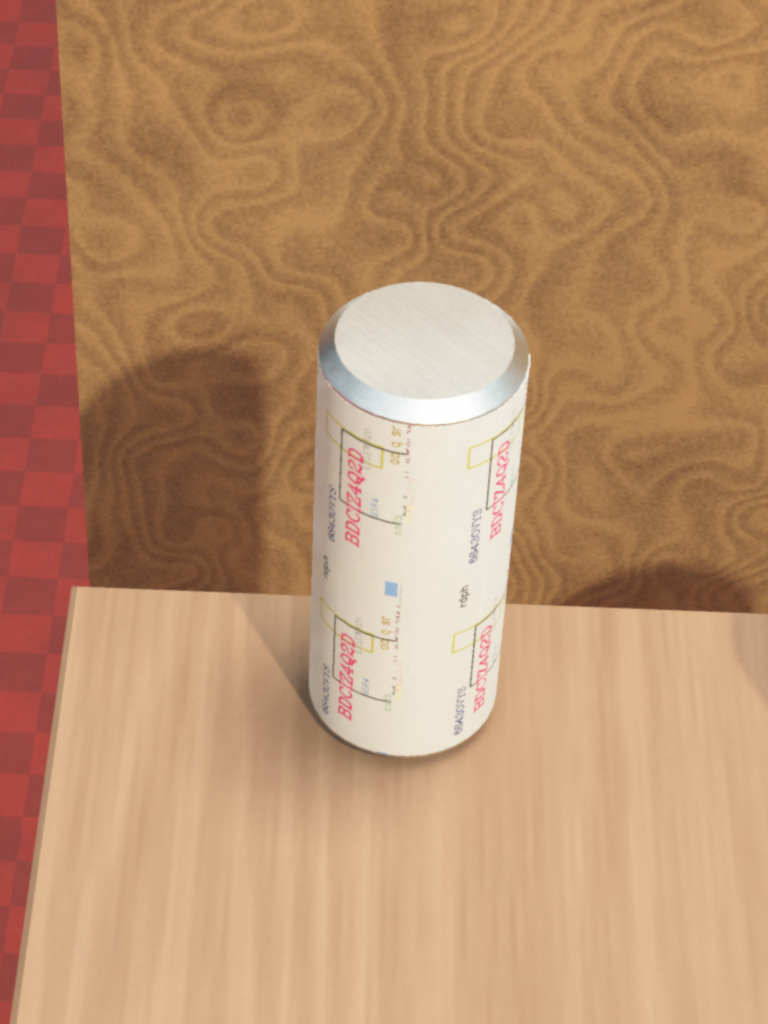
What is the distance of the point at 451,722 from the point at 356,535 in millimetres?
76

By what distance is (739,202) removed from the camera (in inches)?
32.17

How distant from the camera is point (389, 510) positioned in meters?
0.668

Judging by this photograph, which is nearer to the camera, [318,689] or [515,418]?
[515,418]

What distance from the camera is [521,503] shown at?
910mm

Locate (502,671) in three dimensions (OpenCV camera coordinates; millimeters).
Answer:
(34, 46, 764)

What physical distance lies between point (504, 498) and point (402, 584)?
35mm

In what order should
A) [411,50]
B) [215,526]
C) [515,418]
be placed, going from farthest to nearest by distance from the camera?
[215,526] > [411,50] > [515,418]

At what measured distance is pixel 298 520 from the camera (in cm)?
91.8

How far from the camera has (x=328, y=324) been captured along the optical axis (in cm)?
66.9

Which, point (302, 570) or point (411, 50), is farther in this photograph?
point (302, 570)

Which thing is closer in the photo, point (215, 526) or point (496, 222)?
point (496, 222)

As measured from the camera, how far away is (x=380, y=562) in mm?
682

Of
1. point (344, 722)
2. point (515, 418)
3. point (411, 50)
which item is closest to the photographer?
point (515, 418)

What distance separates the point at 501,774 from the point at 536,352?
0.177m

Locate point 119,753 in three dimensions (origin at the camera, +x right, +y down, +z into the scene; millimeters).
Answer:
(-73, 67, 737)

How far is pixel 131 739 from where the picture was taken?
0.741 m

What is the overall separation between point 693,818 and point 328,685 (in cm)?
10.7

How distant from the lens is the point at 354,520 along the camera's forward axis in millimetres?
677

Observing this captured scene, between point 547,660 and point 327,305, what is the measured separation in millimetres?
151

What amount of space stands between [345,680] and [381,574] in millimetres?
47

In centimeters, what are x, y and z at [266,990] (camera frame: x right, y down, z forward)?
(-3.0, 12.3, 68.3)

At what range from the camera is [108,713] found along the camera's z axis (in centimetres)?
74.7
